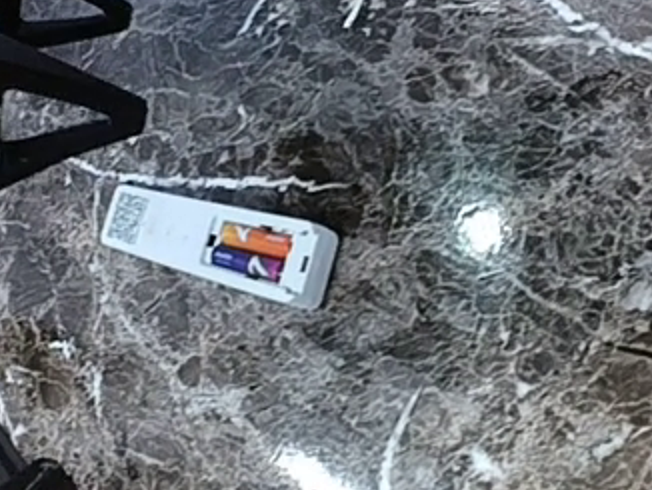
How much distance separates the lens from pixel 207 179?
359 millimetres

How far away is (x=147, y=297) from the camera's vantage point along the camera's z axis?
365mm

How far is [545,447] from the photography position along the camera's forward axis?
0.222 m

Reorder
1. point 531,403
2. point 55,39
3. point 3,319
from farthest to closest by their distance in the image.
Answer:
point 3,319 > point 55,39 > point 531,403

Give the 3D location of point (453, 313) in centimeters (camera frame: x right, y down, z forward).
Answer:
(4.8, 2.6, 25.6)

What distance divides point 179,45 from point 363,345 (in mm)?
236

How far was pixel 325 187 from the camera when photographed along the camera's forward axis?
1.012 feet

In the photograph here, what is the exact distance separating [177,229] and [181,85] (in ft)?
0.357

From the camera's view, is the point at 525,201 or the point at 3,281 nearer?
the point at 525,201

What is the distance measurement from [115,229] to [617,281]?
10.10 inches

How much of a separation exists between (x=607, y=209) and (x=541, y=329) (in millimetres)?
48

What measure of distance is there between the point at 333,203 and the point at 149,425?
15.1cm

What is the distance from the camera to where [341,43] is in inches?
12.80

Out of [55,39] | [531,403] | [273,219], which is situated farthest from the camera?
[55,39]

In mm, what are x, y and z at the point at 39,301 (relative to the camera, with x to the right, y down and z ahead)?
(-192, 41, 433)

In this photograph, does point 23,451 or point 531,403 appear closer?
point 531,403

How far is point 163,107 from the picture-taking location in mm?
401

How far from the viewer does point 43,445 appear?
395mm

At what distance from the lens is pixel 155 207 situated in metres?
0.345

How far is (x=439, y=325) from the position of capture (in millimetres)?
258

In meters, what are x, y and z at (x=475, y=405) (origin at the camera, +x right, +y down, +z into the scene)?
(0.053, 0.059, 0.241)

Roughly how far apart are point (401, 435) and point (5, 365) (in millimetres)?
315

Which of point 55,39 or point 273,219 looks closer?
point 273,219
